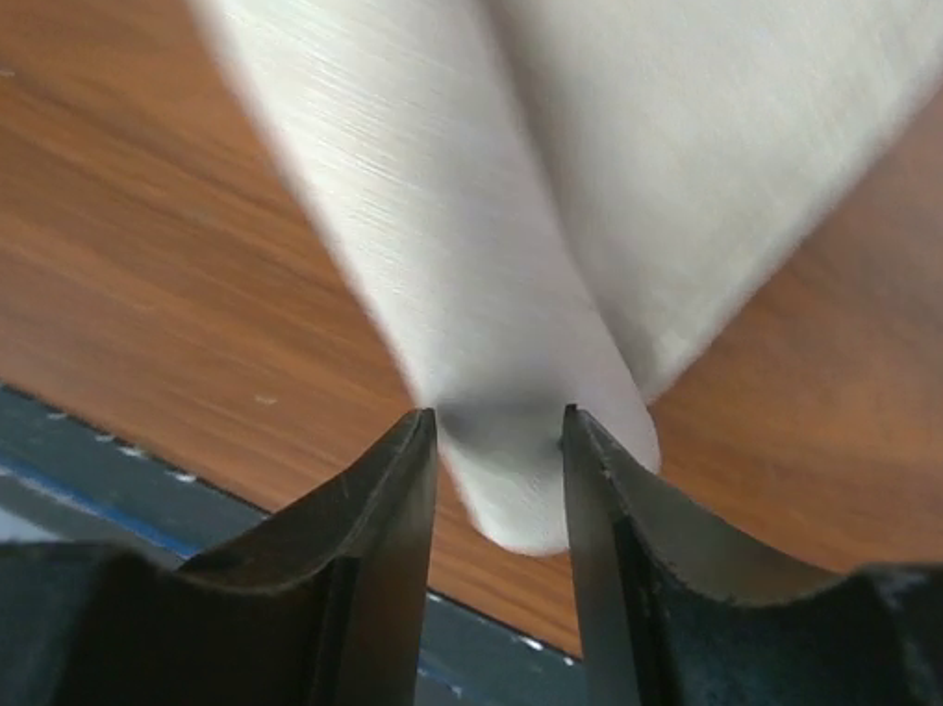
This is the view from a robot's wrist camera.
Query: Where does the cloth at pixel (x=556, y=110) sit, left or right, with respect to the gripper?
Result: right
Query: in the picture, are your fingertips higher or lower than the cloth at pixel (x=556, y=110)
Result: lower
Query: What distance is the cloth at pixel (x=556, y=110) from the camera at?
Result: 5.8 in
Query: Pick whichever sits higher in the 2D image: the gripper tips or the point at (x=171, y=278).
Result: the point at (x=171, y=278)
